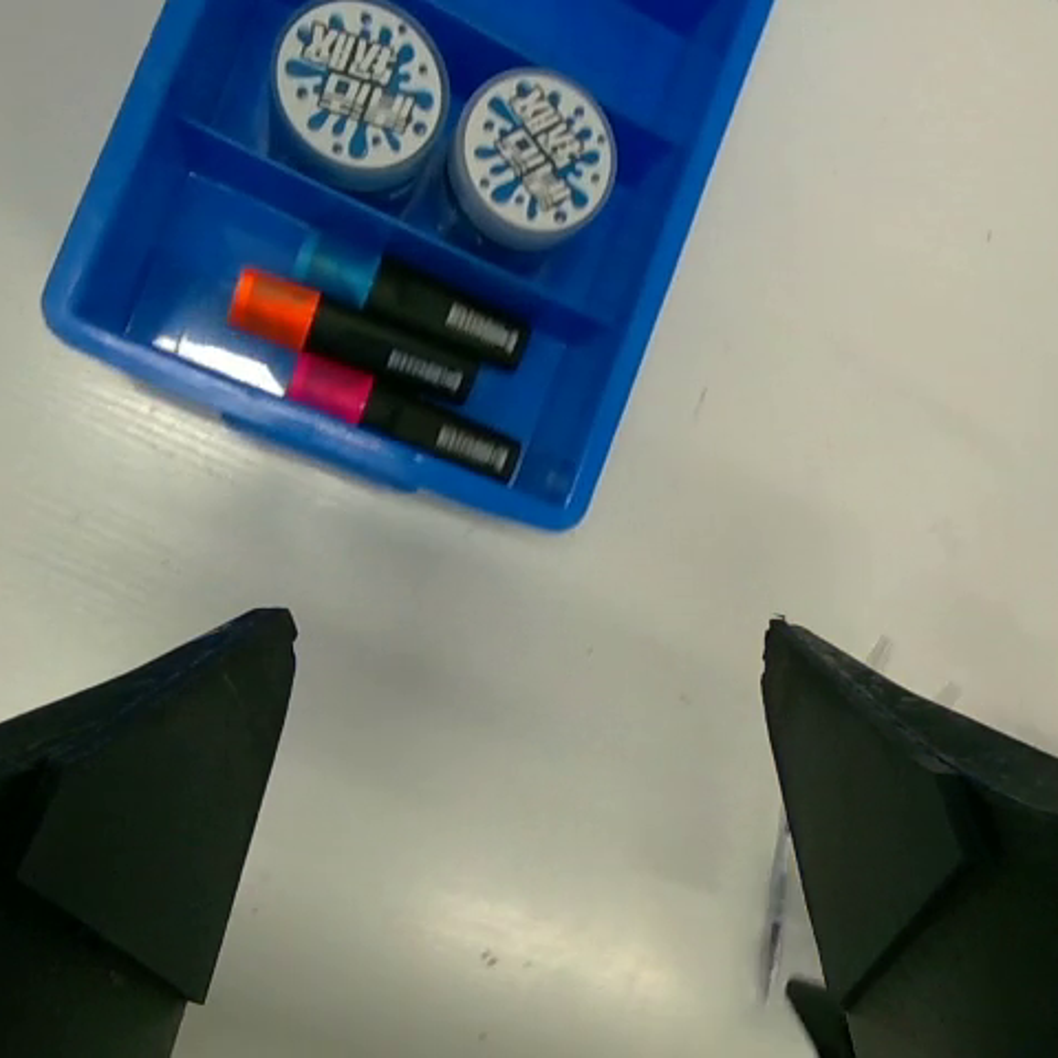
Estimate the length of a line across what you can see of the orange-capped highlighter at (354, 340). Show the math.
True size ≈ 10.3 cm
Edge pixels: (233, 293), (470, 385)
Apparent size = √((470 − 233)² + (385 − 293)²) = 254 px
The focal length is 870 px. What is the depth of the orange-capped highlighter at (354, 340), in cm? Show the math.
Distance = focal length × true size / apparent size = 870 × 10.3 / 254 = 35.3 cm
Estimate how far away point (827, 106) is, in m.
0.453
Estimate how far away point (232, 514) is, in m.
0.376
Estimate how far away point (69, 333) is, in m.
0.277
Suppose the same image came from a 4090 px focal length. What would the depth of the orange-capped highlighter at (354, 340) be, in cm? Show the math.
Distance = focal length × true size / apparent size = 4090 × 10.3 / 254 = 165.9 cm
